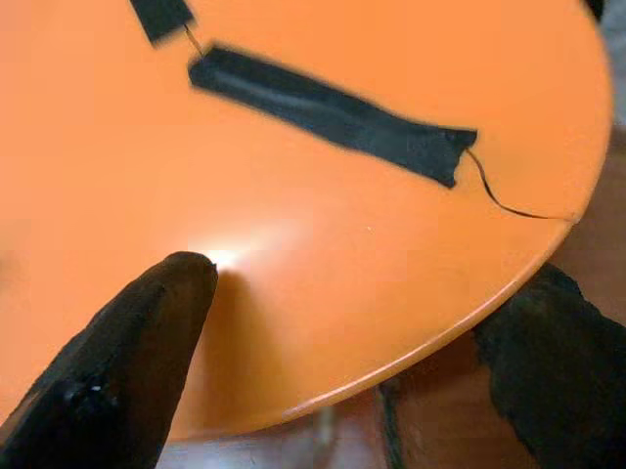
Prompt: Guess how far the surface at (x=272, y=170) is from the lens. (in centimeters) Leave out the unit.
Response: 11.6

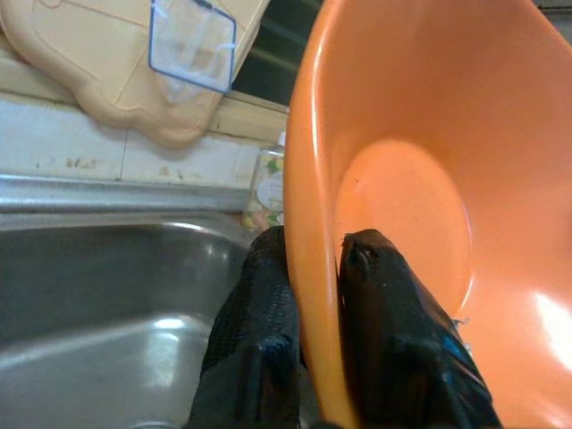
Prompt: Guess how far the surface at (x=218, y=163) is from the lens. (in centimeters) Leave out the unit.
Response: 57.8

